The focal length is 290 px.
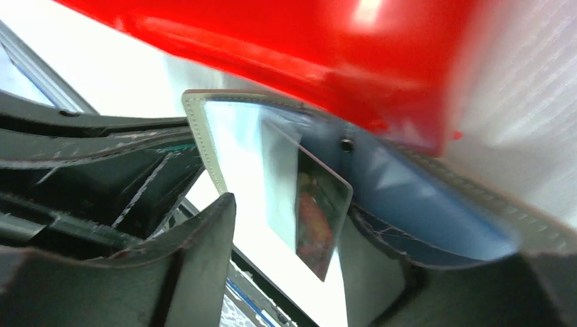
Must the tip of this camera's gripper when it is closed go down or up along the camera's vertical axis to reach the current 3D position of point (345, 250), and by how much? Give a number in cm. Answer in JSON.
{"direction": "down", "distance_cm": 1.8}

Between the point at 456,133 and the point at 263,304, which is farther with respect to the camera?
the point at 263,304

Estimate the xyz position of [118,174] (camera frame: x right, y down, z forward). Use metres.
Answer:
(-0.087, 0.005, 0.151)

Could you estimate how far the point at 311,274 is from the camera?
224 millimetres

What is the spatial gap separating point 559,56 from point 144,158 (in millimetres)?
166

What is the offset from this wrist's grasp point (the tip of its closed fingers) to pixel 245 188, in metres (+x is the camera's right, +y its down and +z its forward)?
(-0.022, -0.003, 0.017)

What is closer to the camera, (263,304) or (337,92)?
(337,92)

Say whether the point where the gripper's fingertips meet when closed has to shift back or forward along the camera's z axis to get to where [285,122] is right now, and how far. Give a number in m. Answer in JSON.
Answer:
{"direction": "back", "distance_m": 0.026}

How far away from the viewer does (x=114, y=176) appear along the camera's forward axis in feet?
0.493

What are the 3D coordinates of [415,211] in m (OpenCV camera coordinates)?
(0.046, 0.017, 0.105)

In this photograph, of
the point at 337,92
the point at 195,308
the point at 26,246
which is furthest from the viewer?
the point at 26,246

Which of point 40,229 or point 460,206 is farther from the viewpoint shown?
point 40,229

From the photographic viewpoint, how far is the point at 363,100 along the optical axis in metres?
0.100

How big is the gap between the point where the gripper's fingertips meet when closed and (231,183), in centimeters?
3.8

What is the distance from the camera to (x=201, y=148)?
15.8 centimetres

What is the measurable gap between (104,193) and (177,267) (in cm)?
10.6

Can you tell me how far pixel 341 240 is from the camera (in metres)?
0.129

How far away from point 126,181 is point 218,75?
0.075 meters

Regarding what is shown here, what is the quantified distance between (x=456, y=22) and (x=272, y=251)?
206 mm

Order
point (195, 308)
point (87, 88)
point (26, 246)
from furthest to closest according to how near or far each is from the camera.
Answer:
point (87, 88) → point (26, 246) → point (195, 308)

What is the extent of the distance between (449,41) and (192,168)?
144mm

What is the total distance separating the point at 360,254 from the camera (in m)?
0.096

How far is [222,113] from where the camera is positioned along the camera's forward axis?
0.138 m

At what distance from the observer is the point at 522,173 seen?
0.094 m

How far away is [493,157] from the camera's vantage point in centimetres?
9.7

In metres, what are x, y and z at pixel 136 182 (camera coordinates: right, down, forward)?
(-0.082, 0.010, 0.160)

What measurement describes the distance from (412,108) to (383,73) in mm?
15
